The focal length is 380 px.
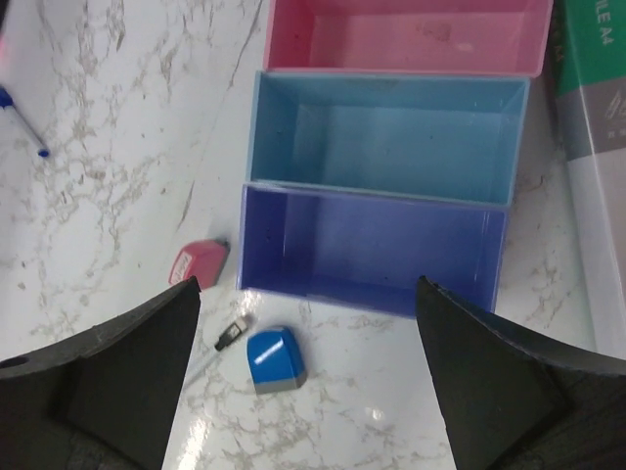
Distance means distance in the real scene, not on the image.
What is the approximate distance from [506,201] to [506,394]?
0.548ft

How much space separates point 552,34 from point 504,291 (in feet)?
0.578

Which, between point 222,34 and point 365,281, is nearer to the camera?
point 365,281

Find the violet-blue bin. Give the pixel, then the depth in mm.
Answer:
[372,240], 311 mm

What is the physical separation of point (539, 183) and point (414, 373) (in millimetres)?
175

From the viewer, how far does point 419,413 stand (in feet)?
1.020

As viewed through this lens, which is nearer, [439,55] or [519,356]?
[519,356]

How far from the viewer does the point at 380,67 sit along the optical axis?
30.5cm

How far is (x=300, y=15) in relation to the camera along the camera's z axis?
0.291m

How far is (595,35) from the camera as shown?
226 mm

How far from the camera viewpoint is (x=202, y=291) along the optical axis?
1.197ft

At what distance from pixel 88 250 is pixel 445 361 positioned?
1.313 ft

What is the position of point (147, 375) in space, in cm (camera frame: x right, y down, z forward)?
(-4.4, 3.7, 10.1)

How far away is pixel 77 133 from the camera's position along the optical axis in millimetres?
400

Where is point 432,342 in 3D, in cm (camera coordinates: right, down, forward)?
(4.1, 3.6, 12.9)

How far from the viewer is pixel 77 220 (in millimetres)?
406

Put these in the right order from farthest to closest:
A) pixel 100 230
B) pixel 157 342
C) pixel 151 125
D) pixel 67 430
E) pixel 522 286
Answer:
pixel 100 230, pixel 151 125, pixel 522 286, pixel 157 342, pixel 67 430

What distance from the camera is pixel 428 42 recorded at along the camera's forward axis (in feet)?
0.963
